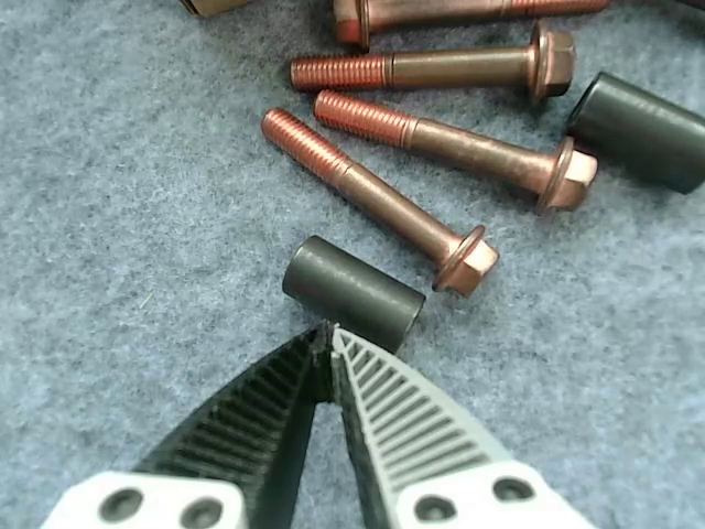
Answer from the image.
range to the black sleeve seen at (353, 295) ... 12.3 centimeters
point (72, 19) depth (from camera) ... 15.7 centimeters
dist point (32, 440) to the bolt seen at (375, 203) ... 12.2 centimeters
